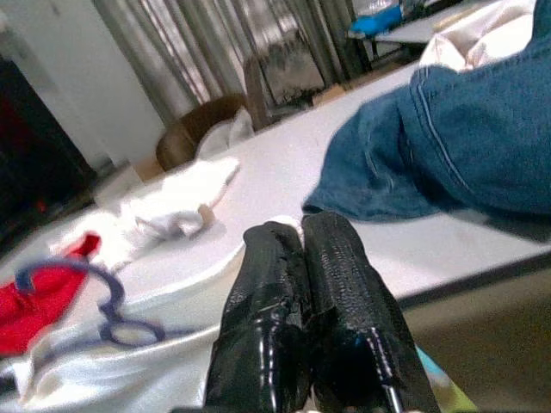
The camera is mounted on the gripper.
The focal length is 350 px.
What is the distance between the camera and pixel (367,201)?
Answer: The camera is 35.1cm from pixel (367,201).
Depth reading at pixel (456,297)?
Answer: Estimated at 24.3cm.
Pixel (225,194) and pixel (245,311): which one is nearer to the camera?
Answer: pixel (245,311)
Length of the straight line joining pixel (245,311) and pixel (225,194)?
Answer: It comes to 57.9cm.
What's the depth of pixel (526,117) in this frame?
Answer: Looks like 22.3cm.
